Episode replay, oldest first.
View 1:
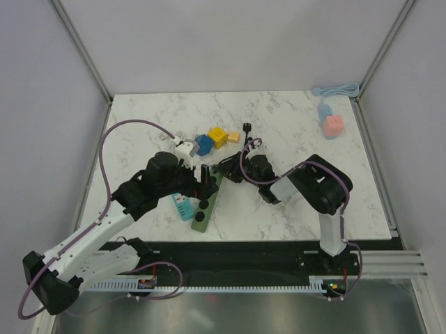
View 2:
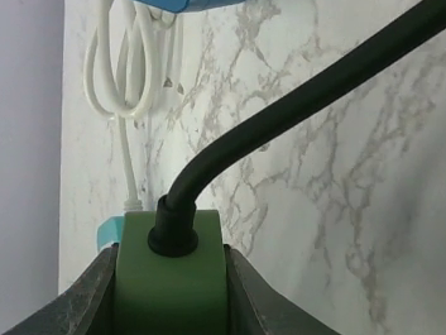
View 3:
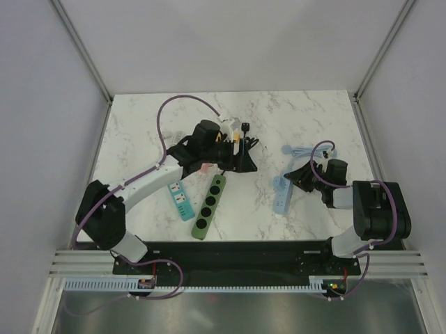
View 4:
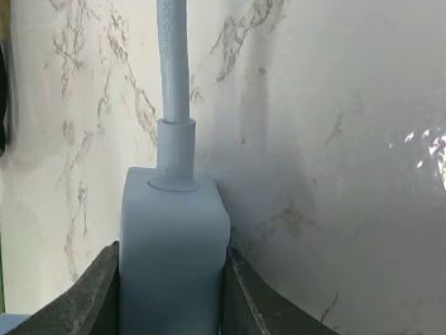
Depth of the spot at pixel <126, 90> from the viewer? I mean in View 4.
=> It's about 18.8 cm away.
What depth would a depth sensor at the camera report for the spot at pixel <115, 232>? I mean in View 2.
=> It's roughly 28.8 cm from the lens.
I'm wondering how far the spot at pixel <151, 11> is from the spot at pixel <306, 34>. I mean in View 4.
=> roughly 6.7 cm
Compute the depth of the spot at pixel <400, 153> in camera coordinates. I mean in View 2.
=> About 14.4 cm from the camera.
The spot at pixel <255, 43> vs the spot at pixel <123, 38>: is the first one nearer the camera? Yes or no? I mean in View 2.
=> Yes
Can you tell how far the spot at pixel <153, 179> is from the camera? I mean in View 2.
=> The camera is 31.7 cm from the spot at pixel <153, 179>.
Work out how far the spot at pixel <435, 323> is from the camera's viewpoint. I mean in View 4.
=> I'd say 11.0 cm.
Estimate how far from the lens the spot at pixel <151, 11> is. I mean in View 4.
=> Depth: 17.1 cm.
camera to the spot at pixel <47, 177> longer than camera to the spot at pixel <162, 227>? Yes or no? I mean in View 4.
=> Yes
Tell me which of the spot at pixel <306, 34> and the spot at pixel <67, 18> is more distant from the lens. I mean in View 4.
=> The spot at pixel <67, 18>, I'd say.
